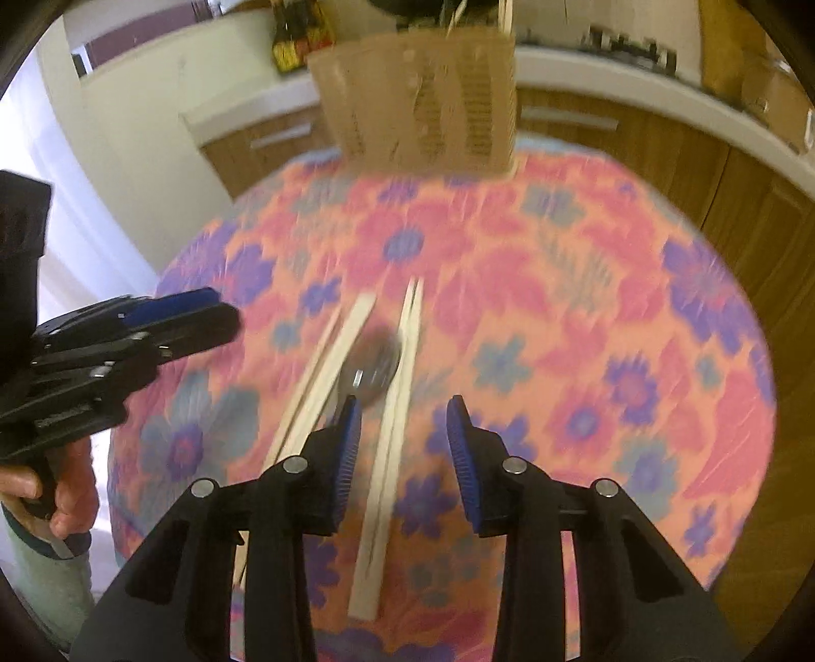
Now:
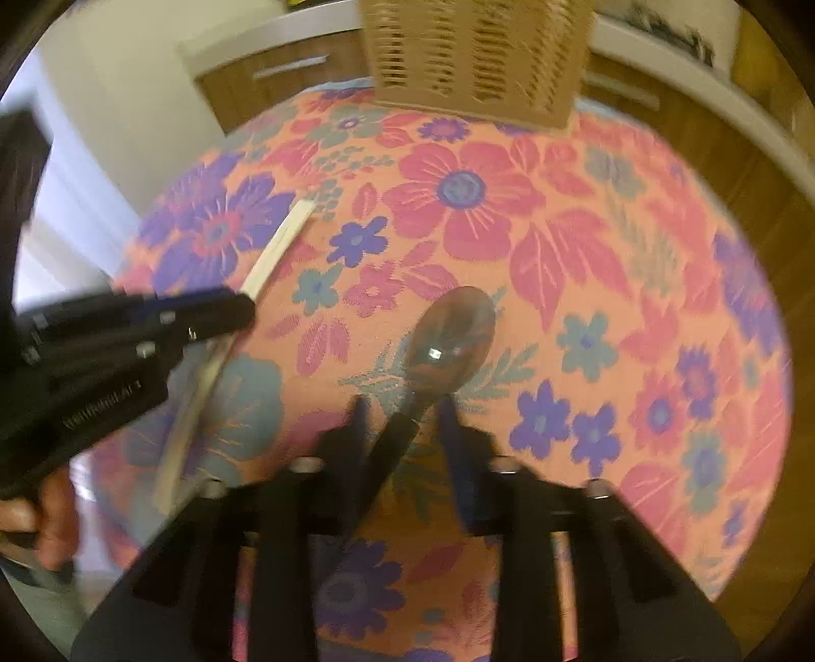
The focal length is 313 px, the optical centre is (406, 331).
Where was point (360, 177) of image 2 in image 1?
[325, 243]
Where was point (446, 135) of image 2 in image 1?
[398, 198]
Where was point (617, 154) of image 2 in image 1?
[559, 187]
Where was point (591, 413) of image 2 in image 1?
[504, 423]
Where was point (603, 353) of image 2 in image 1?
[518, 371]
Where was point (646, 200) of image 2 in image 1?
[583, 225]
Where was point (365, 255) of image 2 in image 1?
[324, 307]
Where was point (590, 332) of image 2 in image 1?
[506, 353]
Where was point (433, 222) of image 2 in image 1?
[377, 275]
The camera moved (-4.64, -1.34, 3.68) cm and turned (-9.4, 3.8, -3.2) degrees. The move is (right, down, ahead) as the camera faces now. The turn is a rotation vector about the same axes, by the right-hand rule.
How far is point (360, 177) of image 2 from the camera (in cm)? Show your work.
In image 1: (325, 243)
Lens distortion: too large to triangulate
Depth ≈ 19.2 cm
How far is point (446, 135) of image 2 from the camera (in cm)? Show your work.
In image 1: (398, 198)
Lens distortion: too large to triangulate
Depth ≈ 20.6 cm
